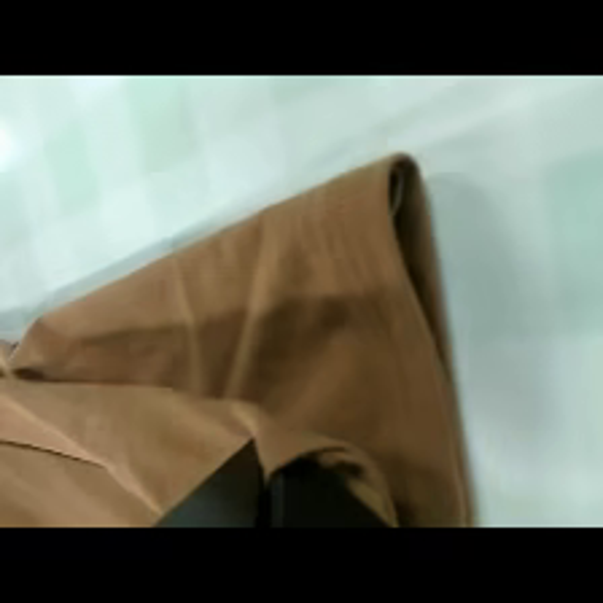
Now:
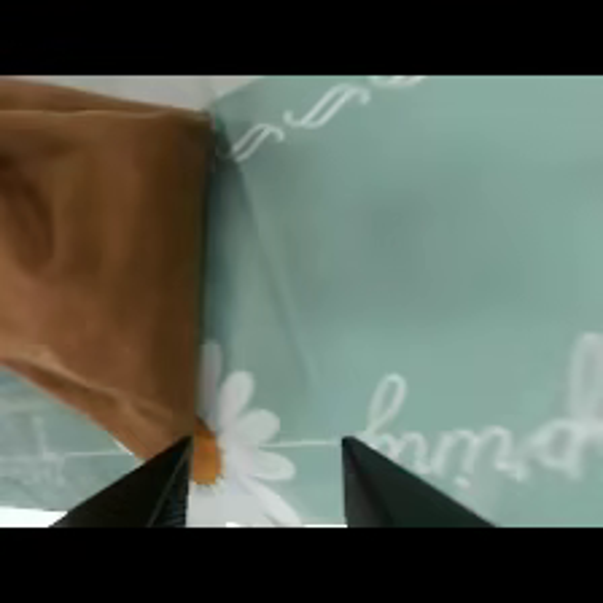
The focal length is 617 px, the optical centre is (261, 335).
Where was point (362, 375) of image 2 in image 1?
out of view
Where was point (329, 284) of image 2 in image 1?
out of view
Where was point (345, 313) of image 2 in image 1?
out of view
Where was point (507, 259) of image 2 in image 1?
out of view
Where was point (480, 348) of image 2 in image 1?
out of view
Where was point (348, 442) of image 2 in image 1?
on the gripper
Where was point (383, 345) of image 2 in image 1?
out of view
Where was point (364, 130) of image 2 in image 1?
out of view
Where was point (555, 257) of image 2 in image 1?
out of view
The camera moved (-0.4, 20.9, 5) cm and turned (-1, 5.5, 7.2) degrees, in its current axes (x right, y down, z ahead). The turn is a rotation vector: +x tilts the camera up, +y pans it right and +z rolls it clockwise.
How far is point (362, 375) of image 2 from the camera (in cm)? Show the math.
In image 1: out of view, so can't triangulate
Estimated depth ≈ 22.9 cm
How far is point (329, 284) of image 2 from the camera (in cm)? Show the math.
In image 1: out of view, so can't triangulate
Estimated depth ≈ 22.6 cm
